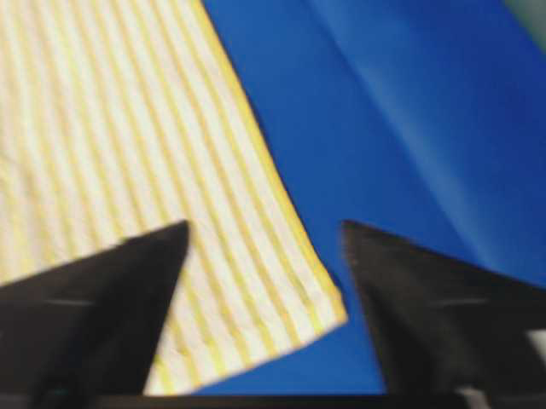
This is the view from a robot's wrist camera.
Work out how far pixel (517, 160) is from the camera's viewpoint. I need it in metres.
0.332 m
Work out how far pixel (247, 229) is from pixel (432, 240). I need it in metres.
0.105 m
depth check: pixel (432, 240) vs pixel (278, 59), which is farther
pixel (278, 59)
Length of the straight line joining pixel (307, 235) and pixel (517, 160), in metres?
0.135 m
